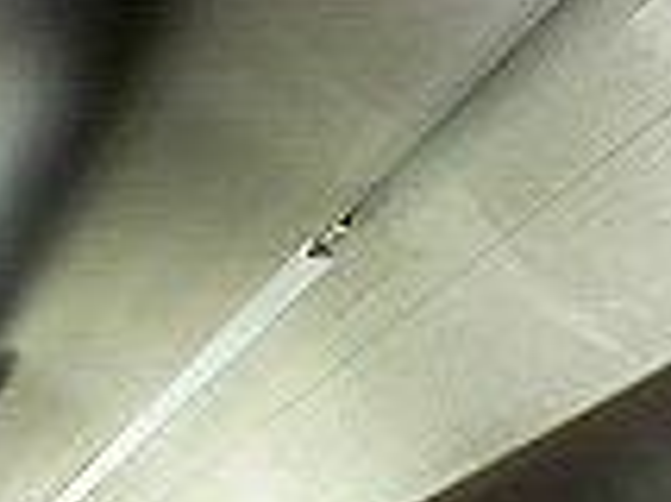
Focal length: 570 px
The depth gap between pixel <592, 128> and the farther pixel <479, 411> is 12 centimeters.
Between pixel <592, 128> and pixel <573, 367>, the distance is 29 centimeters.
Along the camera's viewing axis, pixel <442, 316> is 81 centimeters out.
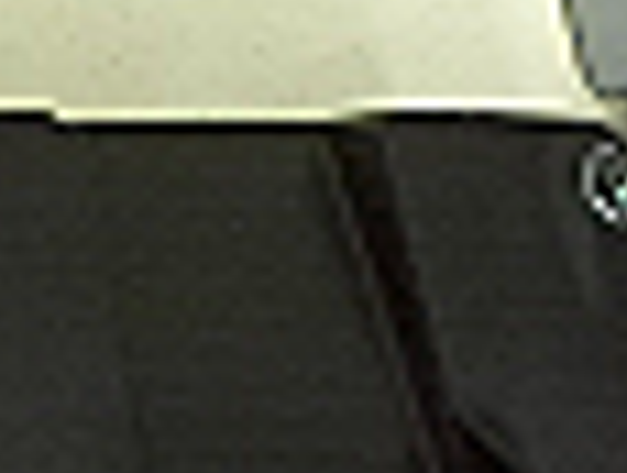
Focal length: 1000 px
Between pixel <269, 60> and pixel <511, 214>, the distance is 37 centimeters.
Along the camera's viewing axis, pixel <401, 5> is 104 centimeters out.
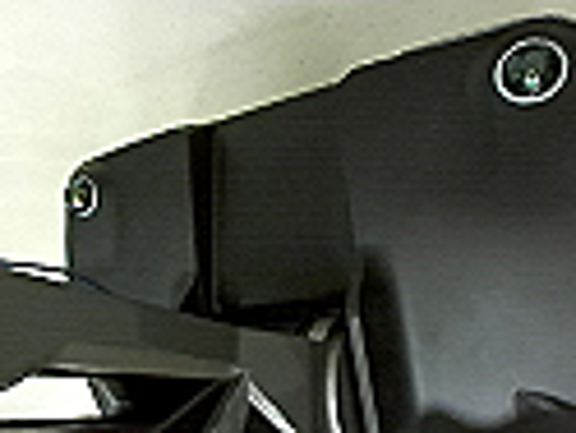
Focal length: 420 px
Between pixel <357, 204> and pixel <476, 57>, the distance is 17 centimeters.
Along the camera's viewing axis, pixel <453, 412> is 34 centimeters out.
